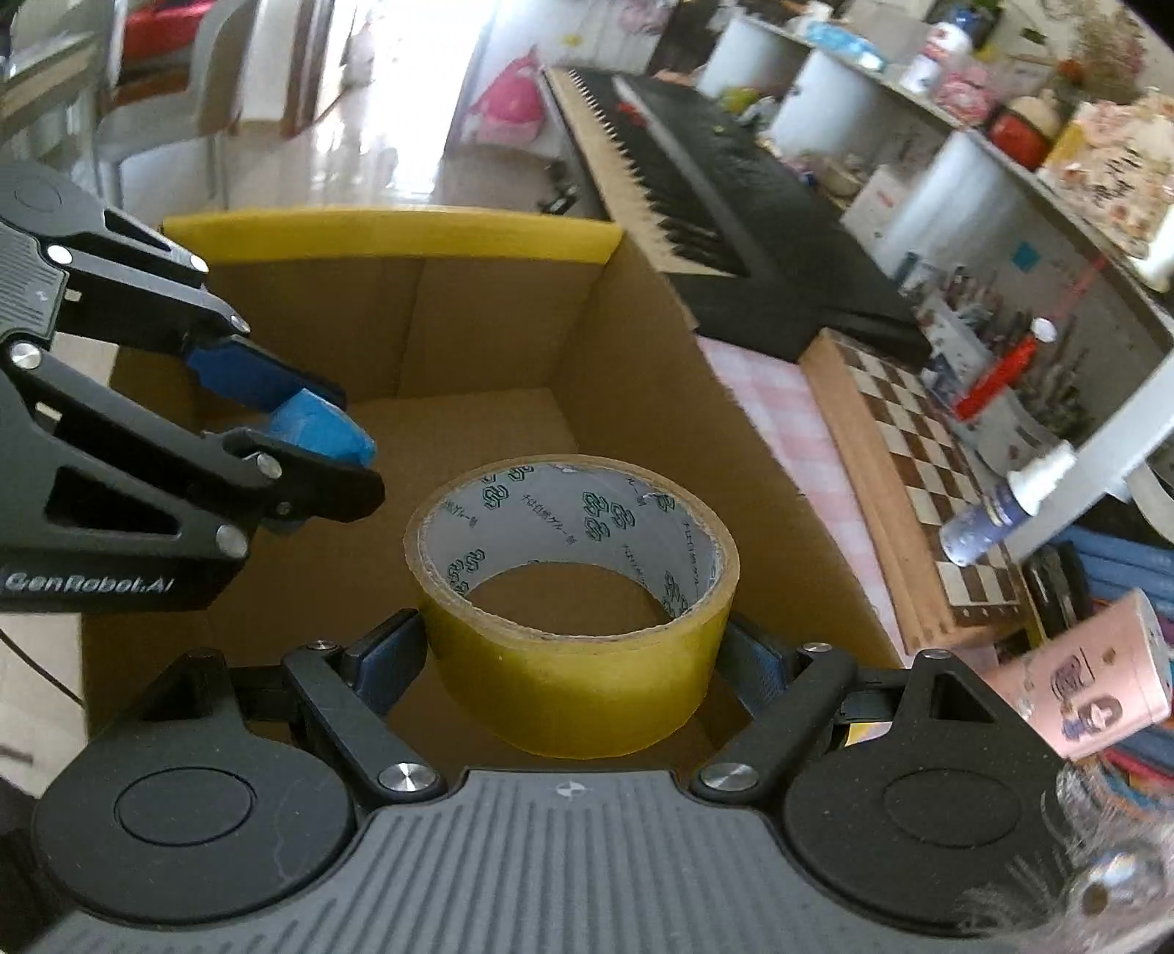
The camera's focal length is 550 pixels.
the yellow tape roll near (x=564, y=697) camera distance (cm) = 10
